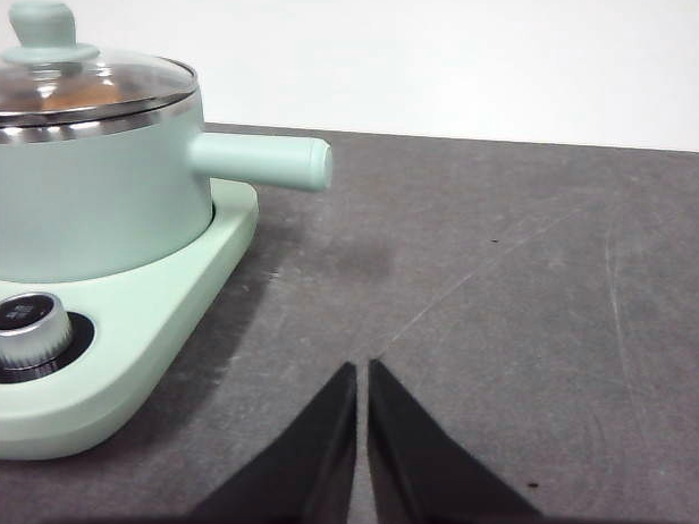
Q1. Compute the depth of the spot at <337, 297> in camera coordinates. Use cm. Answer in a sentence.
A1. Seen from the camera, the spot at <337, 297> lies at a depth of 37.5 centimeters.

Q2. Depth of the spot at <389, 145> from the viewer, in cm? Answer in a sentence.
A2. The depth of the spot at <389, 145> is 67.0 centimeters.

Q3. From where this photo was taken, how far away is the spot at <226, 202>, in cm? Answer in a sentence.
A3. The spot at <226, 202> lies at roughly 37.7 centimeters from the camera.

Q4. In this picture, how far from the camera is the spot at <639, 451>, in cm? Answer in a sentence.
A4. The distance from the camera to the spot at <639, 451> is 26.3 centimeters.

